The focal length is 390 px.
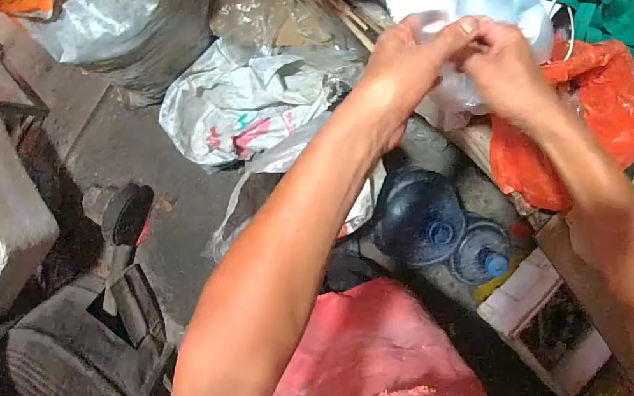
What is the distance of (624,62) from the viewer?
450 mm

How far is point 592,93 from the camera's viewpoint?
0.54 meters

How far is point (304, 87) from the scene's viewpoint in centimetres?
88.1

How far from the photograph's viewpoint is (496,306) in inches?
34.51

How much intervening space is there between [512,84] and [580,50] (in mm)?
273

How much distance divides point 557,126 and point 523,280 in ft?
2.28

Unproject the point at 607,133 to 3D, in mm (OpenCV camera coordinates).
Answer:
(491, -115, 531)

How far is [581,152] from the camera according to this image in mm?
277

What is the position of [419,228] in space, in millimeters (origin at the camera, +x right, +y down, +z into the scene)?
(237, 70, 886)

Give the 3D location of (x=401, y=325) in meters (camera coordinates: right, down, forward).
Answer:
(0.138, 0.219, 0.631)

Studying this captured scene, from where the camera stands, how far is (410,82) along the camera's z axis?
0.926 ft

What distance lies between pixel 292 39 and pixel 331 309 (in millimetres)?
661

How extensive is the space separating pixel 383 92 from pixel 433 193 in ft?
2.16

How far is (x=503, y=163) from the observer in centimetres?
56.6

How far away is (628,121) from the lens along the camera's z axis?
1.586ft

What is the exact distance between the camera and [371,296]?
0.76 meters
